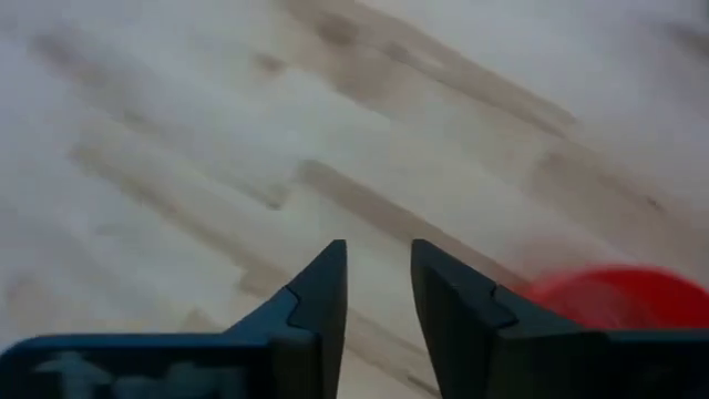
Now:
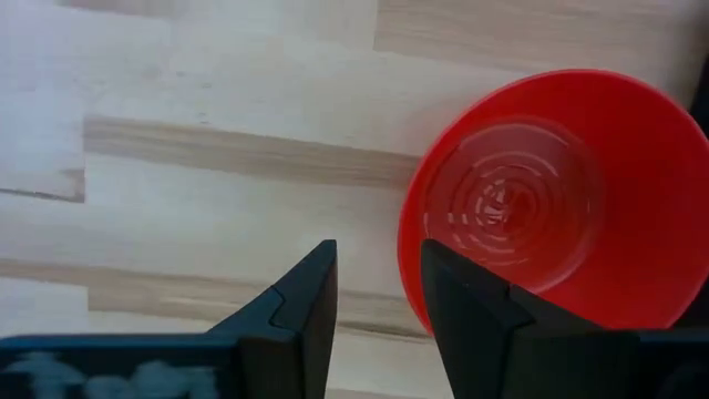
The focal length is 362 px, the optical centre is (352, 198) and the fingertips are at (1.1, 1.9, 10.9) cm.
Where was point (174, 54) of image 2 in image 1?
[384, 147]
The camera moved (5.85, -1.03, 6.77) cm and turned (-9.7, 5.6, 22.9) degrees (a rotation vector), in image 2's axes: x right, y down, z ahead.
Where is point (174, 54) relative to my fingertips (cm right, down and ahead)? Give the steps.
Same point in image 1: (384, 147)
Lens distortion: small
Corrected for the turn = (384, 147) rotated by (9.7, -5.6, -22.9) degrees = (314, 82)
Parallax in x = 314 - 174 = 140 px
Pixels from centre = 314 - 352 = -38 px
Depth = (focal length * move right - pixels from centre * move ahead) / parallax = (362 * 5.85 - (-38) * 6.77) / 140 = (2117.7 - (-257.26)) / 140 = 2374.96 / 140 = 17.0 cm
Right of the camera = (x - centre x) * depth / focal length = (174 - 352) * 17.0 / 362 = -8.4 cm
Down from the camera = (y - centre y) * depth / focal length = (54 - 198) * 17.0 / 362 = -6.8 cm
Offset = (right, down, depth) - fingertips = (-8.4, -6.8, 17.0) - (1.1, 1.9, 10.9) = (-9.5, -8.7, 6.1) cm
Between the fingers? no
